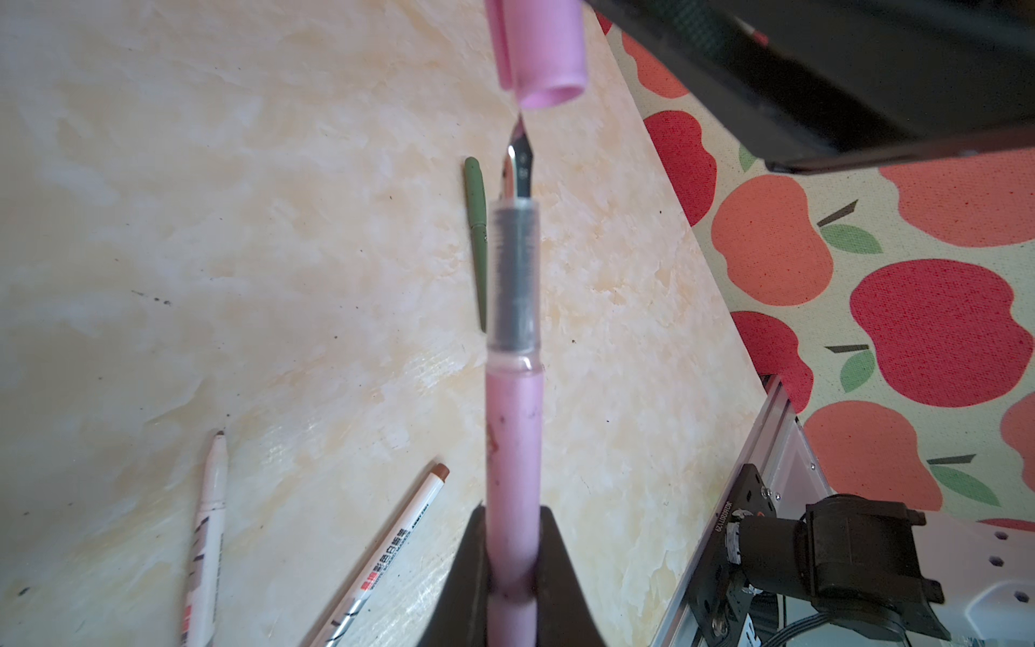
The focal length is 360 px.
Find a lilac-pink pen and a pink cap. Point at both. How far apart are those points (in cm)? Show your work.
Lilac-pink pen: pixel (512, 365), depth ~ 6.8 cm
Pink cap: pixel (533, 28), depth ~ 5.9 cm
Gap in the image plane ~ 5.2 cm
Depth gap = 6.8 - 5.9 = 0.9 cm
Straight-line distance = sqrt(gap in the image plane**2 + depth gap**2) = sqrt(5.2**2 + 0.9**2) = 5.3 cm
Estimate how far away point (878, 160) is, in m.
0.07
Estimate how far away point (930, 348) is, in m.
0.46
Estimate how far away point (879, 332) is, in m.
0.49
